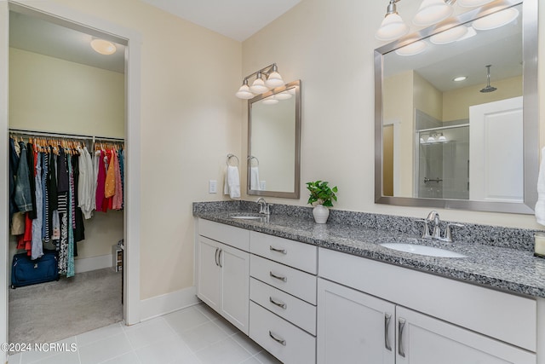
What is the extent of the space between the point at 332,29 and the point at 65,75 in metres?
3.19

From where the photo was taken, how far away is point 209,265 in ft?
7.23

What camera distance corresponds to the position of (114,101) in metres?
3.46

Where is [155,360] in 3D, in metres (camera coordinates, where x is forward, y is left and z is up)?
(1.64, 0.75, -1.14)

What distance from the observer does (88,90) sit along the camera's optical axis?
3.26 meters

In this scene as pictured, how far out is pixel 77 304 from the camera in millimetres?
2354

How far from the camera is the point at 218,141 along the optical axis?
2.61 m

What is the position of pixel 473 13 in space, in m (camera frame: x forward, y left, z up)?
(1.29, -1.01, 0.85)

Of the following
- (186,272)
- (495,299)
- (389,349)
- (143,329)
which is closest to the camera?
(495,299)

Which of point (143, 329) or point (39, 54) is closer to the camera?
point (143, 329)

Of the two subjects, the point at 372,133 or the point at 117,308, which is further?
the point at 117,308

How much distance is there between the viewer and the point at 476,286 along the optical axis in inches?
32.8

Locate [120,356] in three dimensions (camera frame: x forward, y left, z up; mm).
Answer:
(1673, 990, -1137)

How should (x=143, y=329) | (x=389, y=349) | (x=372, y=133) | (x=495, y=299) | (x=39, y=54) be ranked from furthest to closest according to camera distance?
(x=39, y=54) > (x=143, y=329) > (x=372, y=133) > (x=389, y=349) > (x=495, y=299)

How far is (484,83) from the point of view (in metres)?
1.28

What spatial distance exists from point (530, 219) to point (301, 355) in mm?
1266

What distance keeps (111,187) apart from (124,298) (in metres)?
1.47

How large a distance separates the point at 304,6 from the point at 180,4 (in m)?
1.05

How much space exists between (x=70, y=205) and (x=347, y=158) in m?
3.03

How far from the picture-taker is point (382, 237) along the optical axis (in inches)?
55.3

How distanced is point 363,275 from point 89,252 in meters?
3.49

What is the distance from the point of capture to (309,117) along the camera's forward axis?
210 centimetres

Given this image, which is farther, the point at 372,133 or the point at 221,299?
the point at 221,299
